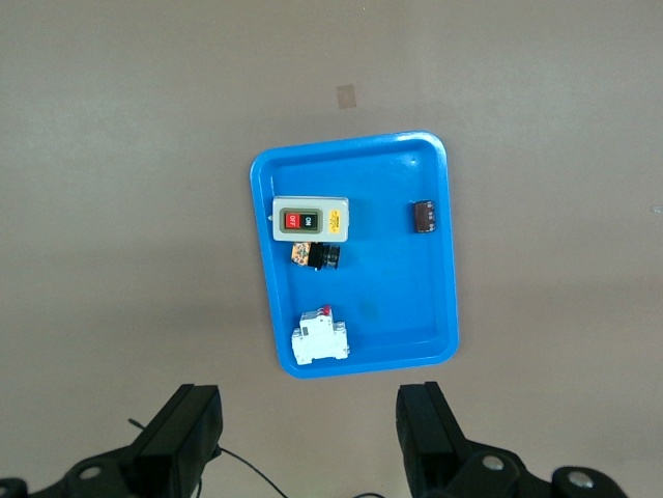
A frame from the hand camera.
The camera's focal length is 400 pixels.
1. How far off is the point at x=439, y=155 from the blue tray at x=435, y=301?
Best guess: 21.2 cm.
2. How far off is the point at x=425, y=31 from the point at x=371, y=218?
Best guess: 25.7 cm.
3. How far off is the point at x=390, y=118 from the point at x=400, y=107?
Best guess: 2.0 cm.
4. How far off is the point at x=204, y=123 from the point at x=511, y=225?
Best guess: 45.8 cm.
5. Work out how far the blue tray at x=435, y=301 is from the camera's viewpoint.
It's 59.7 cm away.
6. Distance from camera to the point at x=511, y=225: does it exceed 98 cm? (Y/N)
N.
